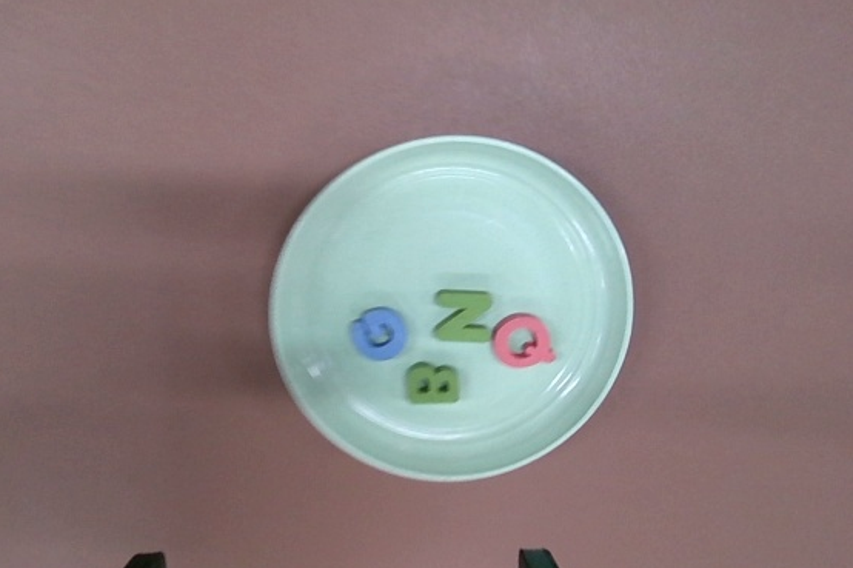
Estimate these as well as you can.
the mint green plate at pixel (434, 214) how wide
Looks like 0.196 m.
